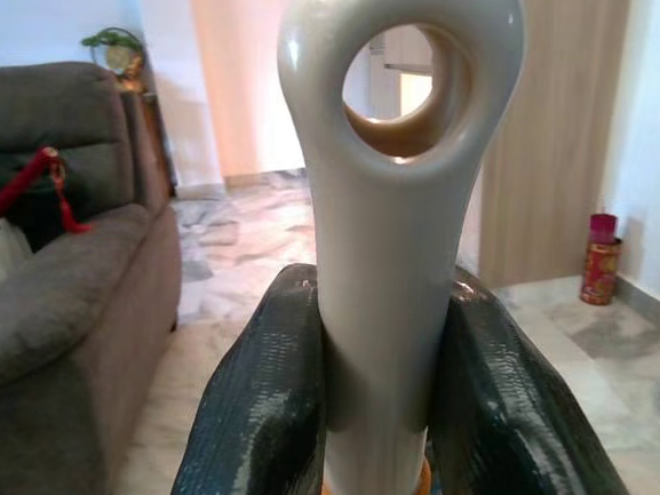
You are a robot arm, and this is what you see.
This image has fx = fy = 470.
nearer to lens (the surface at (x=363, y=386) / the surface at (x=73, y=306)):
the surface at (x=363, y=386)
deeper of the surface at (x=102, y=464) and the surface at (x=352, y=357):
the surface at (x=102, y=464)
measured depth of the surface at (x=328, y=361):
0.074 metres
